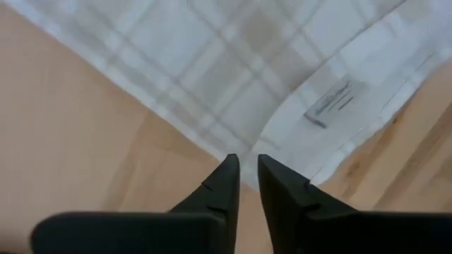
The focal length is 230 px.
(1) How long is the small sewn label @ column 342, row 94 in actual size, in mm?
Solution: approximately 45 mm
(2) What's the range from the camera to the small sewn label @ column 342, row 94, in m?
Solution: approximately 0.177 m
